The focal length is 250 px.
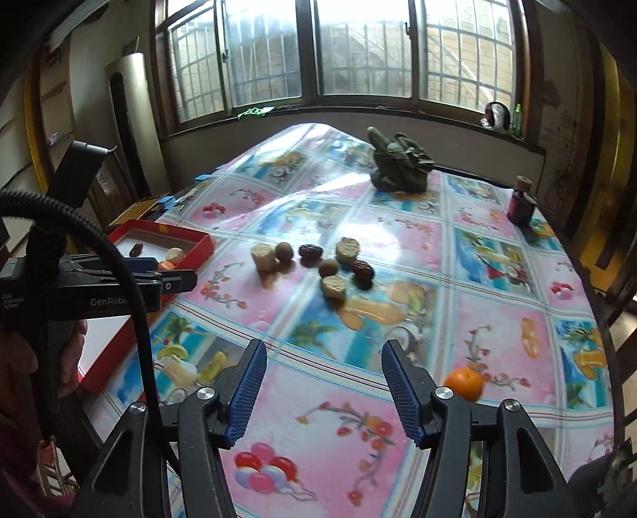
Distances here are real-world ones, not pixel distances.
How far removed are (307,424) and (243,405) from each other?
10.9cm

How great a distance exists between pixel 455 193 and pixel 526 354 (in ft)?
1.253

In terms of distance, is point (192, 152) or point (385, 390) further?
point (192, 152)

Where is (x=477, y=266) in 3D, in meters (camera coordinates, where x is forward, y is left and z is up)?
(0.274, -0.205, 0.022)

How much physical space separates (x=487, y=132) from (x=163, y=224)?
1.398 metres

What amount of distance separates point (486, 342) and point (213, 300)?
296 millimetres

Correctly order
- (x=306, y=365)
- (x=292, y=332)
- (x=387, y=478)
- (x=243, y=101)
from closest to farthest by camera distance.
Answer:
1. (x=387, y=478)
2. (x=306, y=365)
3. (x=292, y=332)
4. (x=243, y=101)

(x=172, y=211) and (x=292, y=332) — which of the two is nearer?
(x=292, y=332)

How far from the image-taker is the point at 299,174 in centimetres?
47.6

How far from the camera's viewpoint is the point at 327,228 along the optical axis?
0.349 m

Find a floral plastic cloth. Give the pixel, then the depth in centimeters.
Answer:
(398, 238), 32.5 centimeters

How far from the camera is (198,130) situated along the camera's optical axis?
1.391 meters

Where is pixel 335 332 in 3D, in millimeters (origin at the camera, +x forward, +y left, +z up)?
(224, -13, -45)

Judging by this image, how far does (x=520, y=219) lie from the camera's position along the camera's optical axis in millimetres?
342

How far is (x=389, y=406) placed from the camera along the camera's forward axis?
169 millimetres

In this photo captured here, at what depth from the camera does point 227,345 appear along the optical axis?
218 mm

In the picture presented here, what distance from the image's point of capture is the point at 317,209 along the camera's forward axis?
1.300 feet

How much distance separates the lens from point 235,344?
0.715 feet

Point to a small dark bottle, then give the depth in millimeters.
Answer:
(521,202), 326 millimeters
